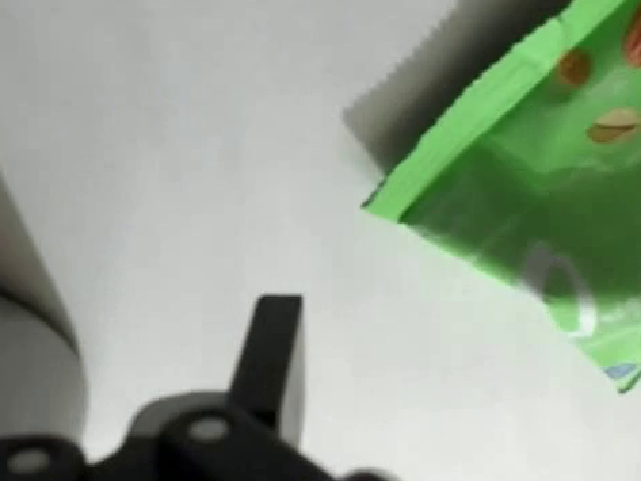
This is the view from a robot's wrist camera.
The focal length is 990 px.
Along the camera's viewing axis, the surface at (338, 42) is 22.0 cm out.
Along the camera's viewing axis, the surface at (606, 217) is 23.2 cm out.
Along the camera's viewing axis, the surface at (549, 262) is 23.6 cm out.
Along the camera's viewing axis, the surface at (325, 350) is 27.0 cm out.
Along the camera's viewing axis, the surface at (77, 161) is 23.4 cm out.
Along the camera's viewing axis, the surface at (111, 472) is 11.6 cm out.
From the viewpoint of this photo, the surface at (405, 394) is 28.2 cm away.
